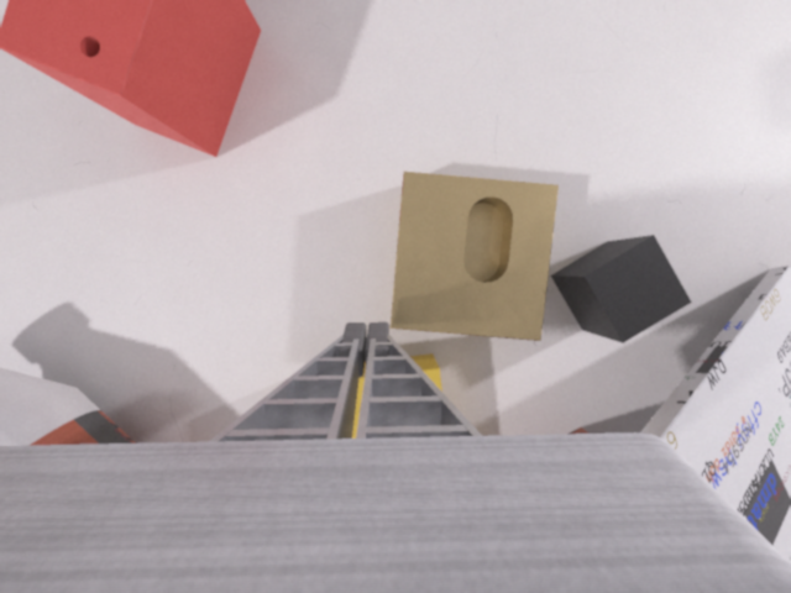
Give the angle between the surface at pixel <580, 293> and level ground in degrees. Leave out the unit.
90
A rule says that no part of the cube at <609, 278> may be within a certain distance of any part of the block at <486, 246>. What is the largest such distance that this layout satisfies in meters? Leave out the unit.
0.012
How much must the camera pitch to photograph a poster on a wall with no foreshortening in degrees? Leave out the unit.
86
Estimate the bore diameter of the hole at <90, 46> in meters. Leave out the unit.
0.007
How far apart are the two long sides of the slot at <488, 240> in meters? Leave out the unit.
0.021
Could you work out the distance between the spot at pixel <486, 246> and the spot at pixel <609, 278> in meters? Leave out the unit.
0.056
